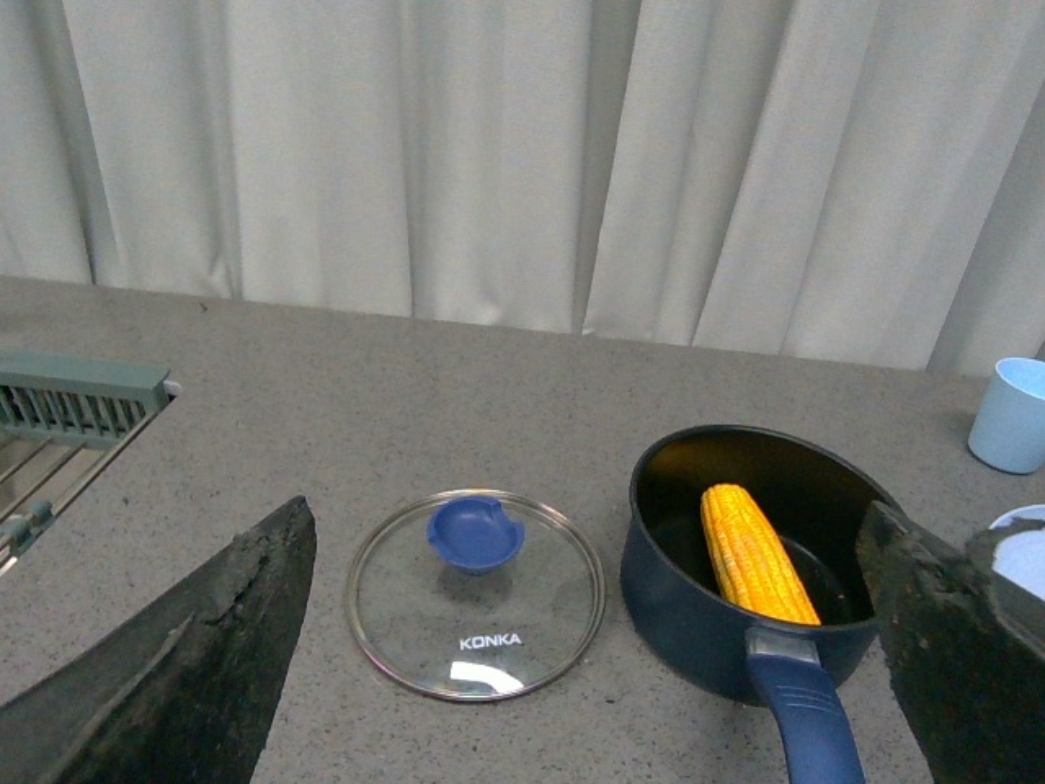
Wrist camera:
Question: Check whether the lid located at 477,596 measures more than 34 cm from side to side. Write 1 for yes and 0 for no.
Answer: 0

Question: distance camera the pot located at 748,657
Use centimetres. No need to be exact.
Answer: It's roughly 32 cm from the lens.

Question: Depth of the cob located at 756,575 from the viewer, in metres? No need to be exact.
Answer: The depth is 0.38 m.

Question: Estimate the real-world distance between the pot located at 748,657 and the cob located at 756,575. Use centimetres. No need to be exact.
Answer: Just about 7 cm.

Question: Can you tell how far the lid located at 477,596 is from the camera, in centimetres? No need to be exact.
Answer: 42 cm from the camera.

